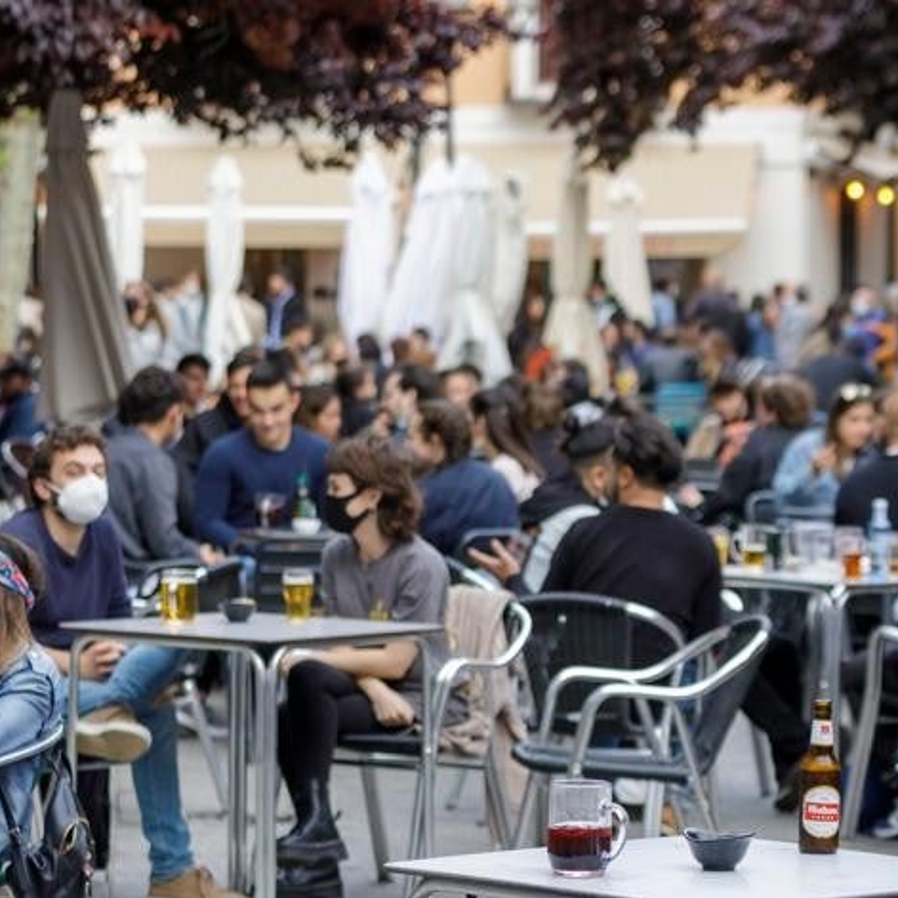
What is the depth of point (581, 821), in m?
5.305
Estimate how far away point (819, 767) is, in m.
5.633
